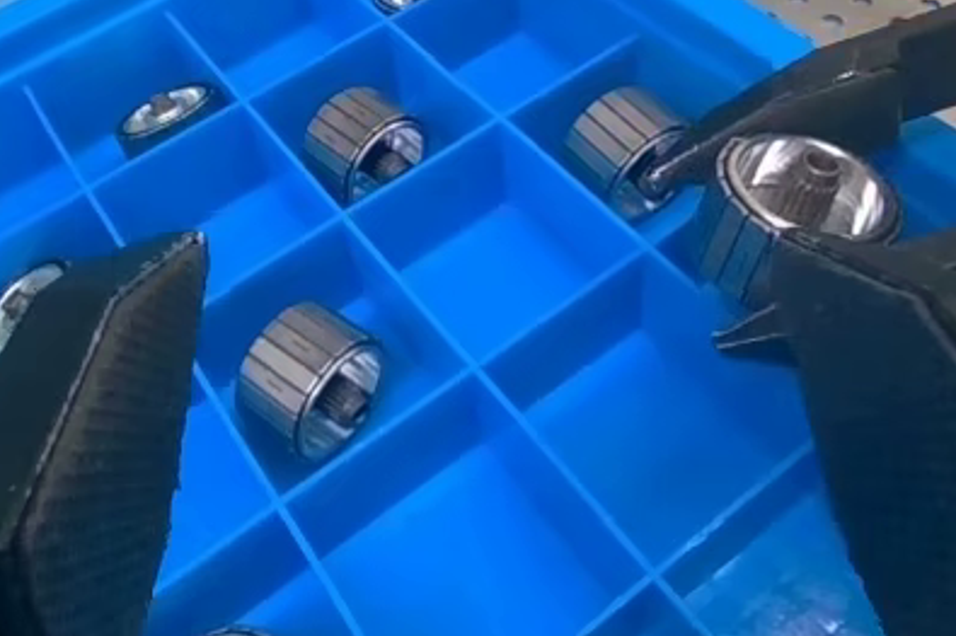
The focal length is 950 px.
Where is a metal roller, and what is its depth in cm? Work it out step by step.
Location: (775, 184)
Endpoints: (700, 244), (868, 162)
Size in pixels = √((868 − 700)² + (244 − 162)²) = 187 px
Physical size ≈ 3.7 cm
Depth = focal length × physical size / size in pixels = 950 × 3.7 / 187 = 18.8 cm
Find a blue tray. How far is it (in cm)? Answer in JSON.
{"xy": [574, 523], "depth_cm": 19.7}
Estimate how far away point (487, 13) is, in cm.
30.5
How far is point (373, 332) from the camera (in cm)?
24.5
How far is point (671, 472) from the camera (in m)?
0.216
